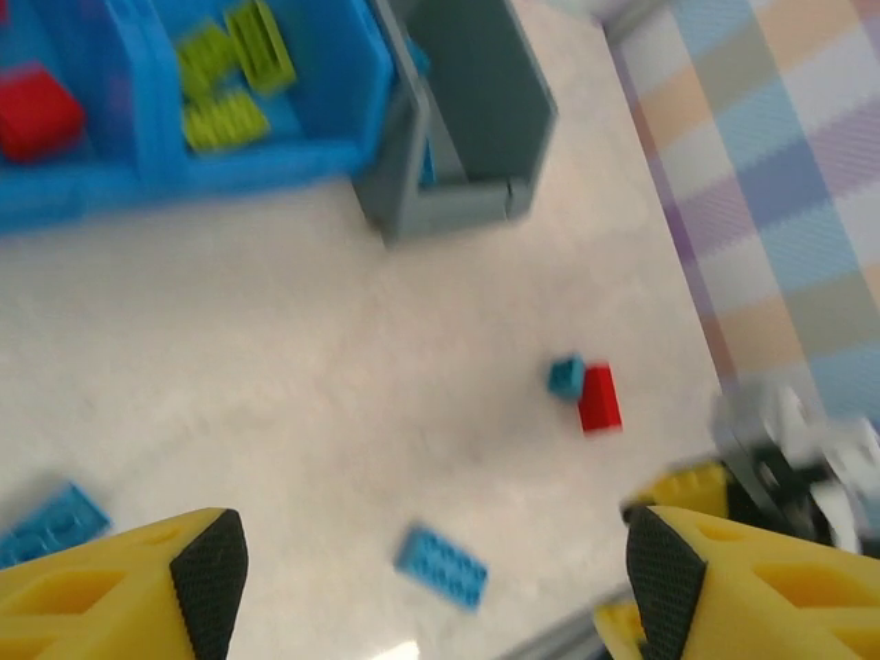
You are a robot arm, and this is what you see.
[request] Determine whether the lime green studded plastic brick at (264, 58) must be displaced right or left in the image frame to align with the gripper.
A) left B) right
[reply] B)
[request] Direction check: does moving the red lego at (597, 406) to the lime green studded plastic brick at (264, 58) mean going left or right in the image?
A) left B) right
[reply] A)
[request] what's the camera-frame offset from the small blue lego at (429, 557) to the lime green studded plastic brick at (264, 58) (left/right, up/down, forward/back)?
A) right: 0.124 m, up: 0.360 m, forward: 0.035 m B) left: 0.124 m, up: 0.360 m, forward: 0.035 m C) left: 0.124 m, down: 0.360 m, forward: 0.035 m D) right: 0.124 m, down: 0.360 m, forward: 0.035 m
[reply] B)
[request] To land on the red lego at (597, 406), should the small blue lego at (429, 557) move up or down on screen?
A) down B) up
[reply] B)
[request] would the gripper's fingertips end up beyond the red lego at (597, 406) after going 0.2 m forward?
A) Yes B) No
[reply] B)
